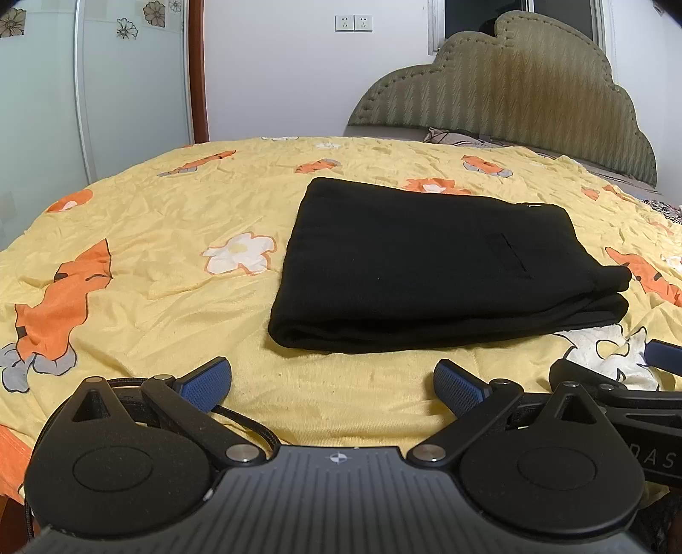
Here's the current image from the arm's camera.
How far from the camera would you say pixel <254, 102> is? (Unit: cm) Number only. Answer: 134.3
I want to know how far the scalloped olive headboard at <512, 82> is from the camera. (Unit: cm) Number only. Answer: 113.7
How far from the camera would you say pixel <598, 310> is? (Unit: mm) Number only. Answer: 177
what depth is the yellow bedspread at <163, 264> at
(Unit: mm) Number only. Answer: 227
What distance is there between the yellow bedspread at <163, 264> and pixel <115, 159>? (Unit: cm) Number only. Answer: 93.1
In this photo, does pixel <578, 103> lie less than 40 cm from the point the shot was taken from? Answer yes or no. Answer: no
